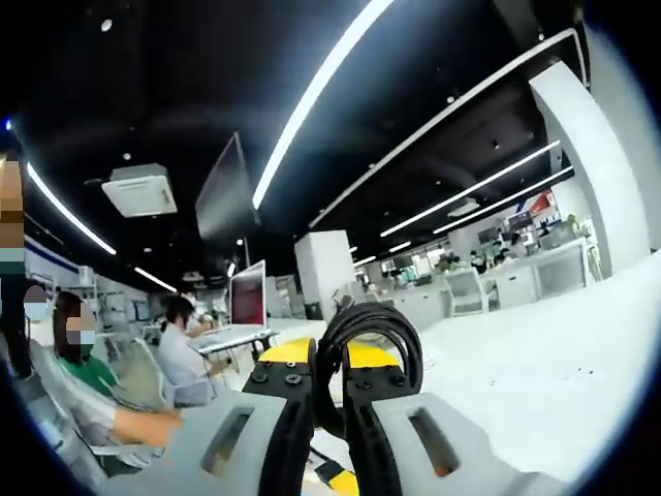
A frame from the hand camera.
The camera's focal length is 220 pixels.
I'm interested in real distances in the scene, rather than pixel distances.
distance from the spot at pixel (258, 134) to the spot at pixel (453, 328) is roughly 2.5 meters
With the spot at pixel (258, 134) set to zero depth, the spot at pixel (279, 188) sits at 1.1 meters.
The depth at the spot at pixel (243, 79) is 1.5 meters.
